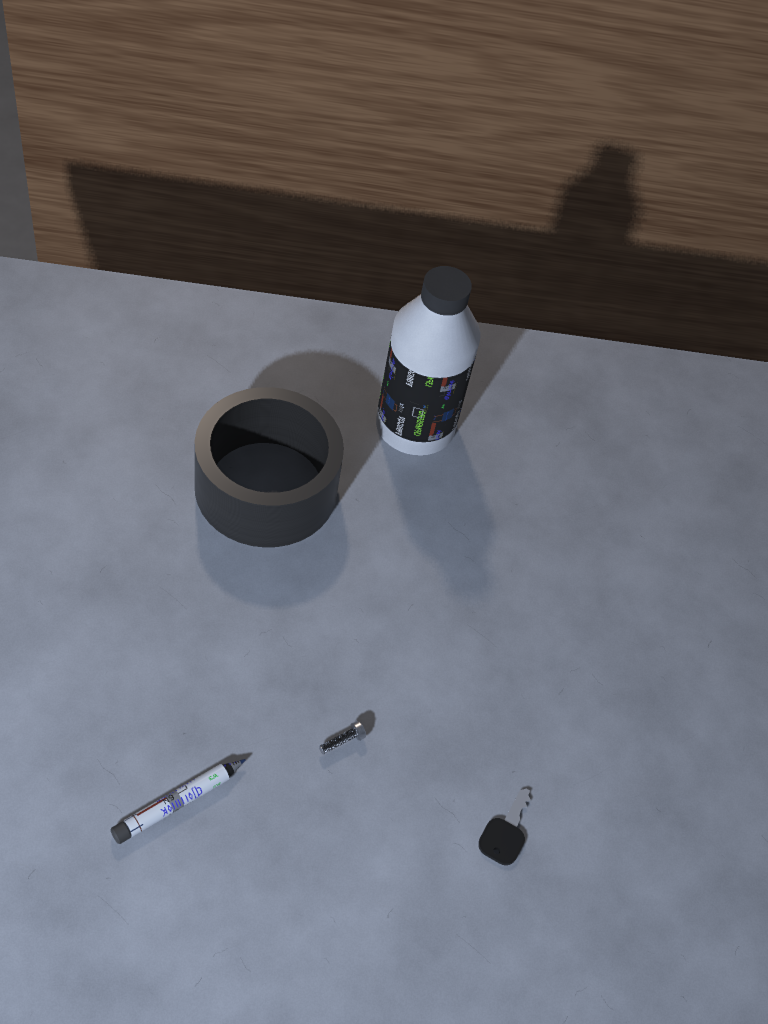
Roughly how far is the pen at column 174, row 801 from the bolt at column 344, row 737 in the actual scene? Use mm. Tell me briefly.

Straight line: 105 mm.

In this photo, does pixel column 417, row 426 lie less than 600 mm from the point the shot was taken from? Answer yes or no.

No.

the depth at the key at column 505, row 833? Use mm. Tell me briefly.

Close to 734 mm.

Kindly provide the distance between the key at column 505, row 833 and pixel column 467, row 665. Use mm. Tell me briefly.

About 111 mm, straight-line.

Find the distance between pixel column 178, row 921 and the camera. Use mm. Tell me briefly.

686 mm or so.

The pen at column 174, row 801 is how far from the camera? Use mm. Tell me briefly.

Roughly 714 mm.

